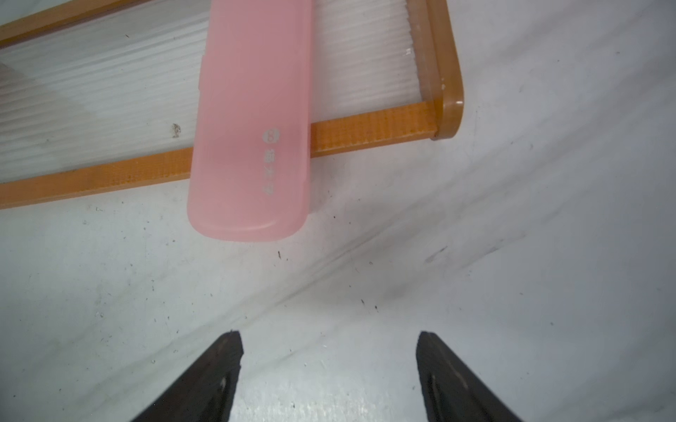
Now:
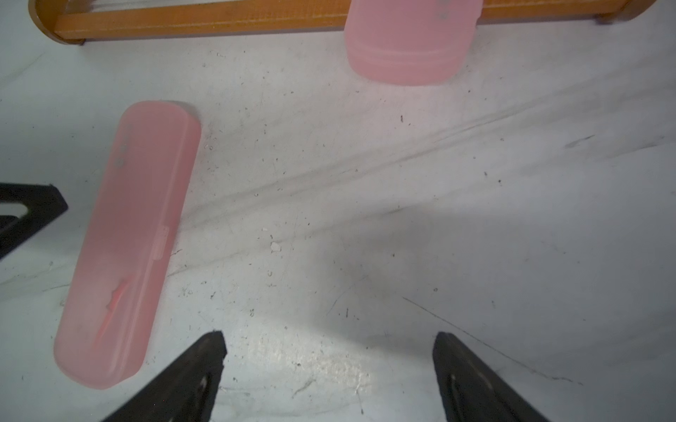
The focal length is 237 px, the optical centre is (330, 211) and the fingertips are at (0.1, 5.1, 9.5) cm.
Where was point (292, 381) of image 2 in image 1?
out of view
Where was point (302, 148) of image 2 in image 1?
[191, 301]
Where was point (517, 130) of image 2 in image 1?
[381, 251]
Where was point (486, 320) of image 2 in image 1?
out of view
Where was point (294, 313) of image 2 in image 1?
out of view
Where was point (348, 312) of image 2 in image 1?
out of view
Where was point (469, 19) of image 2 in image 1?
[296, 185]
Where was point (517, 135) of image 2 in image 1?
[382, 257]
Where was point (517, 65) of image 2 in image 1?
[371, 185]
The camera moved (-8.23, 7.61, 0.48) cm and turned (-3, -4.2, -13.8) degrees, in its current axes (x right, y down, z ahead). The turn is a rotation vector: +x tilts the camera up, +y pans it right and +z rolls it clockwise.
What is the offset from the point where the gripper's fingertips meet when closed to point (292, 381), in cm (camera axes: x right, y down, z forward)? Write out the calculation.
Match in image 1: out of view, so can't triangulate
Estimated depth: about 16.1 cm
Right of the camera: about -2.6 cm
Down from the camera: about 10.8 cm
From the fingertips = (right, down, depth) - fingertips = (-2.6, 10.8, 16.1) - (0.1, 5.1, 9.5) = (-2.7, 5.7, 6.6) cm
Is that point where the fingertips would close? no
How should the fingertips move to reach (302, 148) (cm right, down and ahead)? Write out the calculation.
Match in image 1: (191, 301)
Lens distortion: small, but non-square pixels can throw off triangulation
Estimated depth: about 18.7 cm
Right of the camera: about -2.2 cm
Down from the camera: about -4.6 cm
From the fingertips = (right, down, depth) - fingertips = (-2.2, -4.6, 18.7) - (0.1, 5.1, 9.5) = (-2.3, -9.7, 9.2) cm
Is that point where the fingertips would close? no
